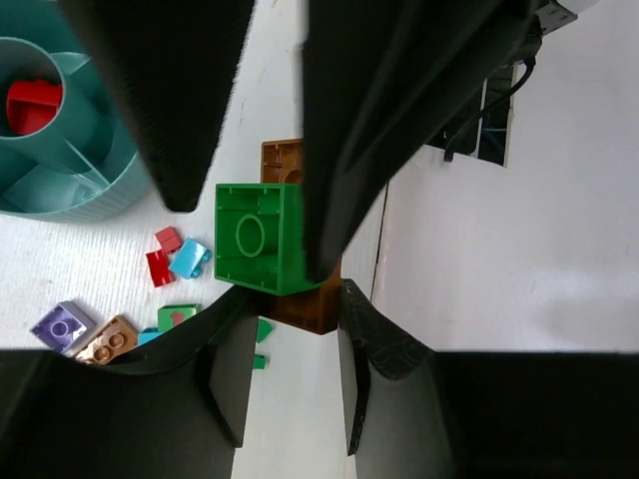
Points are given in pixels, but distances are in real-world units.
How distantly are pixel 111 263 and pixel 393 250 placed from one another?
0.879 feet

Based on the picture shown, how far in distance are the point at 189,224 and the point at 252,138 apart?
4.03 inches

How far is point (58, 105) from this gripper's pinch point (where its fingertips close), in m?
0.228

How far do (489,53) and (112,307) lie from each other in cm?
35.6

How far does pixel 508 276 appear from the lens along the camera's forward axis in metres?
0.425

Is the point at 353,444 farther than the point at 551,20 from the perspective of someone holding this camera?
No

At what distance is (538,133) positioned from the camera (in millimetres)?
444

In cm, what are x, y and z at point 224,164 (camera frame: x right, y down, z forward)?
(-8.4, -7.5, 37.3)

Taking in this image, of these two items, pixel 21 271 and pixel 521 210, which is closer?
pixel 21 271

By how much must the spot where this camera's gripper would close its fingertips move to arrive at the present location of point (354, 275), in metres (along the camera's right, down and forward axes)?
(0.048, 0.016, 0.244)

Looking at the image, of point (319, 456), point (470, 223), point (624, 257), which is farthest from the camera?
point (624, 257)

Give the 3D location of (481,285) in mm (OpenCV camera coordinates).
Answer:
(181, 46, 417)

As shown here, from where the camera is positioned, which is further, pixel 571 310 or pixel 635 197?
pixel 635 197

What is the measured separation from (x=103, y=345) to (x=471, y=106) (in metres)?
0.436

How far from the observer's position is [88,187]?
330 millimetres

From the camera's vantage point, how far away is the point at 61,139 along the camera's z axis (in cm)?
25.3

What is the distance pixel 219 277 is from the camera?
12.8cm

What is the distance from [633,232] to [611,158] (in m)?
0.093

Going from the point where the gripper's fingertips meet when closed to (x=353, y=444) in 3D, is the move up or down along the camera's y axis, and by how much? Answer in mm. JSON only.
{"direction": "down", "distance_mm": 32}

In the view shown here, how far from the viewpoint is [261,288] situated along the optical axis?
0.384 feet

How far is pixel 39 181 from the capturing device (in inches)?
12.49

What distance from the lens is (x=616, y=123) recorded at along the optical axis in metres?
0.468

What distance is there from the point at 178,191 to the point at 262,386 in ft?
0.988

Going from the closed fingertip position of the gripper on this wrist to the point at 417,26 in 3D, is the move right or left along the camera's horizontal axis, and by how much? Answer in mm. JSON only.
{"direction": "right", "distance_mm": 20}

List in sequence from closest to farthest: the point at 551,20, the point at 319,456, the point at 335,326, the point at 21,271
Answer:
the point at 335,326, the point at 551,20, the point at 21,271, the point at 319,456

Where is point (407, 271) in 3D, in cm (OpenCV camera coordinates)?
(9.8, 2.9, 40.1)

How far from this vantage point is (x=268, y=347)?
37.3 cm
